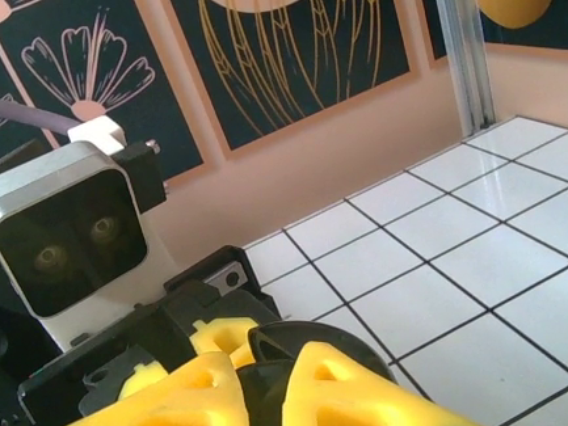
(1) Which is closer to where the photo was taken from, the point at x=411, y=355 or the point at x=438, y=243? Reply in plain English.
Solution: The point at x=411, y=355, by the look of it.
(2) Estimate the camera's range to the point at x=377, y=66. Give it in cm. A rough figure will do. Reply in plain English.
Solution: Maybe 79 centimetres.
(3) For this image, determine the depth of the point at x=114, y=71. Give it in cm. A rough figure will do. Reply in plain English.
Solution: I'd say 66 centimetres.
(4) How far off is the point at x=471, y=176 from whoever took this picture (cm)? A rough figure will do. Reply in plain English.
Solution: Somewhere near 70 centimetres.
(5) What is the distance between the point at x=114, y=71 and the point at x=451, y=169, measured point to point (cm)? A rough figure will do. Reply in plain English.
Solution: That's roughly 48 centimetres.
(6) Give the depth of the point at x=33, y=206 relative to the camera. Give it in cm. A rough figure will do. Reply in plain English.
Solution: 14 centimetres.
